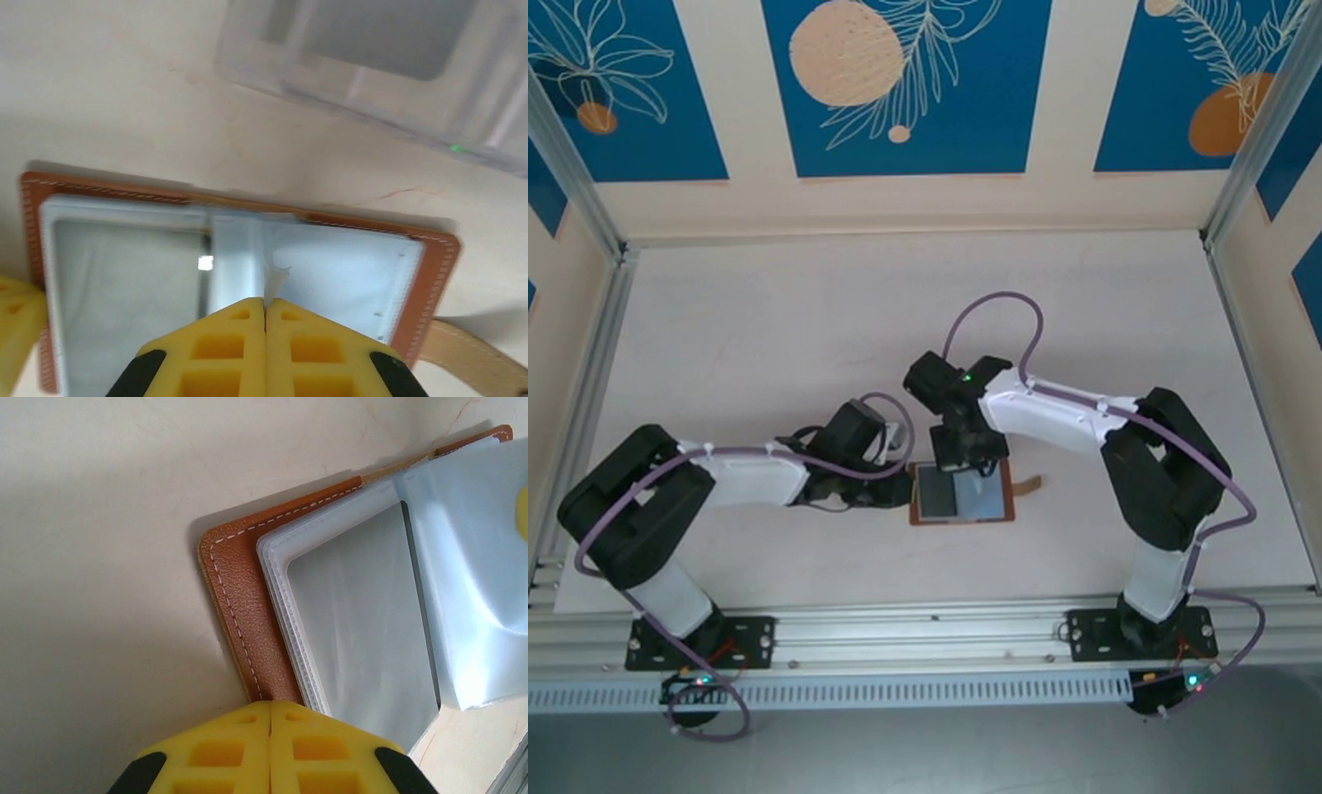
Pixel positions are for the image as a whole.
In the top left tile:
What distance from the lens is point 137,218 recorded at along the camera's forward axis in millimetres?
112

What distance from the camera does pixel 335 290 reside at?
125 millimetres

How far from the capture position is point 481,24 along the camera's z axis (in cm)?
9.9

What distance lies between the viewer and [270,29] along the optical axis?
9.8cm

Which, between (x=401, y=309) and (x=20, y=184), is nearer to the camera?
(x=20, y=184)

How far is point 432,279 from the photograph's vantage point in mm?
129

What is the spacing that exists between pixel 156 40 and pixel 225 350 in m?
0.090

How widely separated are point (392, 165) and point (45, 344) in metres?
0.156

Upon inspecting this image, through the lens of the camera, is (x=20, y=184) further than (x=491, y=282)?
No

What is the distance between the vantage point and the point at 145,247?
11.5 cm

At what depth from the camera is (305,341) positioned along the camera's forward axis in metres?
0.071

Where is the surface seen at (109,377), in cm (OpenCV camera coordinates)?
(-6.3, 7.3, 13.2)

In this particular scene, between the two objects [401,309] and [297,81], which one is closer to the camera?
[297,81]

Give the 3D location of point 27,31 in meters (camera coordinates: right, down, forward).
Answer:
(-0.072, -0.051, 0.098)

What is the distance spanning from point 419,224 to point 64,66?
0.439ft

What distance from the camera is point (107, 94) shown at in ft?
0.342

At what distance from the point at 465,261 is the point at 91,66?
15.3 centimetres
